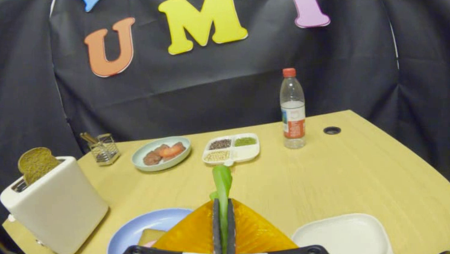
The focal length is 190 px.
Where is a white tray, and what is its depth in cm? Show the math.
Location: (242, 153)
Opposite edges: (202, 152), (259, 146)
Size in the image = √((259 − 202)² + (152 − 146)²) = 57 px
Physical size ≈ 16.5 cm
Depth = focal length × physical size / size in the image = 190 × 16.5 / 57 = 55.0 cm
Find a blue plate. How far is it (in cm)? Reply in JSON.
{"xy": [162, 219], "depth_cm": 29.1}
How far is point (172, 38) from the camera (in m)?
0.77
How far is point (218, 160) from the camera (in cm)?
49.8
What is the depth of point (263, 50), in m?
0.76
